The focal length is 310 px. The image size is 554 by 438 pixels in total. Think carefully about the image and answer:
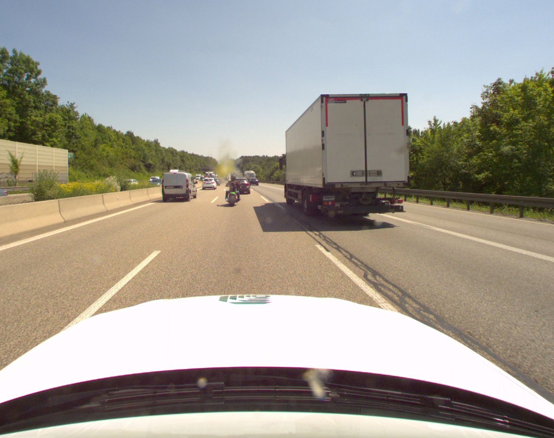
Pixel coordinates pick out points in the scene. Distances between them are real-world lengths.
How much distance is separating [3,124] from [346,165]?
4334 cm

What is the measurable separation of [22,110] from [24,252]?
4424 centimetres

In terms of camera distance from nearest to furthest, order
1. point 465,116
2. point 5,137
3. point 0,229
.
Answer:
point 0,229 < point 465,116 < point 5,137

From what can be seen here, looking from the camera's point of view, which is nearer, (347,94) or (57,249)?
(57,249)

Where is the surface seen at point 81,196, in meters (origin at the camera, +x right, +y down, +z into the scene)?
(-8.23, -0.90, 12.33)

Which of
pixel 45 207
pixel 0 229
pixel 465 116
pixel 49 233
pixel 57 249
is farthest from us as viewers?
pixel 465 116

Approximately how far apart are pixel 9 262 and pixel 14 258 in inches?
17.3

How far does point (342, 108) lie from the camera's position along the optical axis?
29.2 ft

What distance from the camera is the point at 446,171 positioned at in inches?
1025

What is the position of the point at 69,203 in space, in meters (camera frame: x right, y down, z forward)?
(-7.65, -0.54, 10.77)

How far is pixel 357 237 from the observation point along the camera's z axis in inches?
325

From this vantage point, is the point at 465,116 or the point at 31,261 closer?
the point at 31,261

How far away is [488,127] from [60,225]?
108 ft

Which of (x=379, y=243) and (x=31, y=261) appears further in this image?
(x=379, y=243)

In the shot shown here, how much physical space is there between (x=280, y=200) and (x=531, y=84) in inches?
647

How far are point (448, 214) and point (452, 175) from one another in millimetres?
15702

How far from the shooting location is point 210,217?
38.7 feet

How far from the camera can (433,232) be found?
8.84m

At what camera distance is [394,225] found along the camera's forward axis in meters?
9.93

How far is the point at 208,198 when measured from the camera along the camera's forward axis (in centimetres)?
2235

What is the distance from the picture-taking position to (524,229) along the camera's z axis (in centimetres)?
930

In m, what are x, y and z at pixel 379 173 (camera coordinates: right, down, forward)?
(2.83, -1.33, 9.25)

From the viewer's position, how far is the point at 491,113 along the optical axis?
28.8 meters
